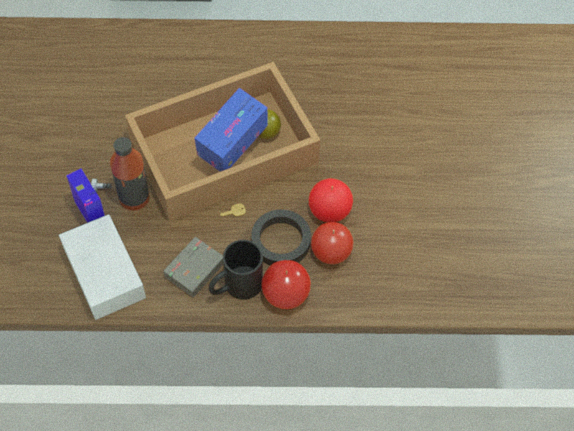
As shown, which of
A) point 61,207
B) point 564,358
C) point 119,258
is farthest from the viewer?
point 564,358

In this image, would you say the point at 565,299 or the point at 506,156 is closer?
the point at 565,299

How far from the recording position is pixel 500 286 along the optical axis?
5.526 ft

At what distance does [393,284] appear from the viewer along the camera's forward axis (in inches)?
66.29

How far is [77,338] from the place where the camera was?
8.418 ft

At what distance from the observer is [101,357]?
2.54 m

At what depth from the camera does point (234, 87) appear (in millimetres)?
1828

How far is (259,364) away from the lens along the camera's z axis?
2.54m

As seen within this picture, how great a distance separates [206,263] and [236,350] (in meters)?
0.93

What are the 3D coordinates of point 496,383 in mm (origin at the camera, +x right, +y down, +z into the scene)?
(546, 439, 2520)

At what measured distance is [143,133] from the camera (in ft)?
5.96

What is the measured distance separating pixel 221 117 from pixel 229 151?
2.63 inches

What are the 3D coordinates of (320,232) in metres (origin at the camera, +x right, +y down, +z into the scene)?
(0.057, 0.029, 1.663)

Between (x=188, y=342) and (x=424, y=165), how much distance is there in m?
1.01

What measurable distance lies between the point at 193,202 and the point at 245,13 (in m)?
1.58

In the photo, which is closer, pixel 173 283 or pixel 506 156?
pixel 173 283

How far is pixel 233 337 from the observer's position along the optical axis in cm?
257.5

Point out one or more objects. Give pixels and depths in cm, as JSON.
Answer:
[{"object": "bolt", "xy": [100, 185], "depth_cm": 175.9}]
